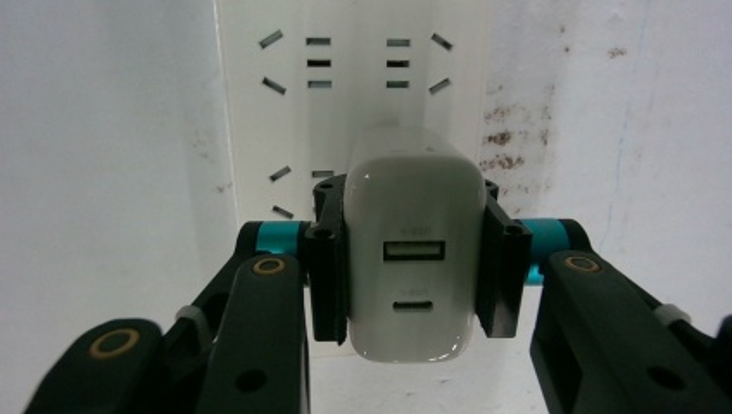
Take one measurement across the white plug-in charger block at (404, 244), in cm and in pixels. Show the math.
True span ≈ 3.1 cm
Edges: (349, 244), (479, 244)
Span in pixels = 479 - 349 = 130 px
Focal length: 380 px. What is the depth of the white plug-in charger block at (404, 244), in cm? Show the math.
Distance from the camera = focal length × true span / span in pixels = 380 × 3.1 / 130 = 9.1 cm
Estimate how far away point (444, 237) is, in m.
0.087
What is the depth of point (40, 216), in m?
0.148
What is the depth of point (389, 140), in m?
0.096
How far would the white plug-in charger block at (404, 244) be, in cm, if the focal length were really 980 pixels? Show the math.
Distance from the camera = focal length × true span / span in pixels = 980 × 3.1 / 130 = 23.4 cm
